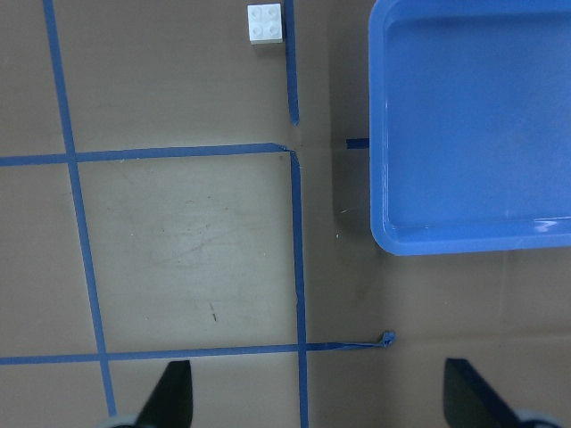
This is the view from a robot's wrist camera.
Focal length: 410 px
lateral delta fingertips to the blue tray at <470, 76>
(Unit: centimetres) right 16.0 cm
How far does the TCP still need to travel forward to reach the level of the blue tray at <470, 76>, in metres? about 0.247 m
